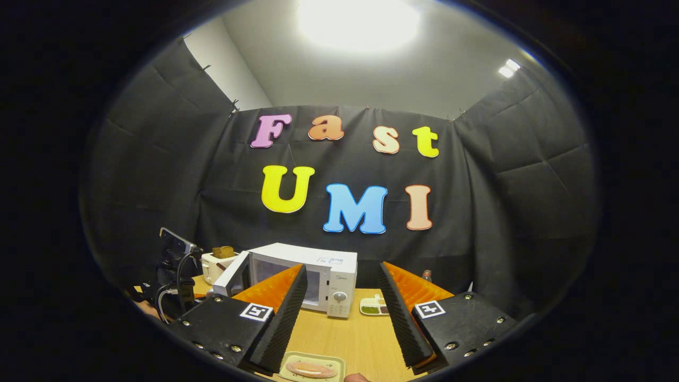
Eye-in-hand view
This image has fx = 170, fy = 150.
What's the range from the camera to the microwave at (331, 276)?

45.7 cm

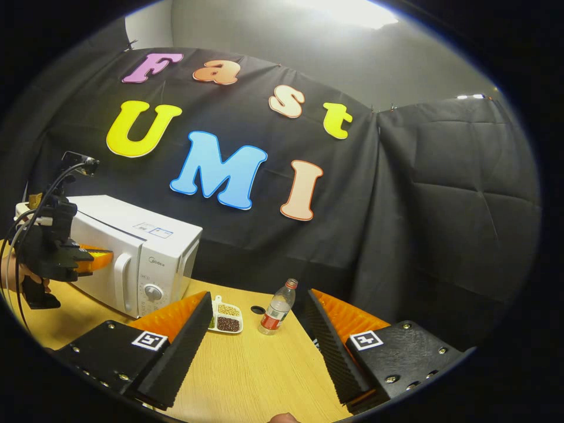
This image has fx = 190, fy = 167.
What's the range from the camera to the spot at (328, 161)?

83.9 cm

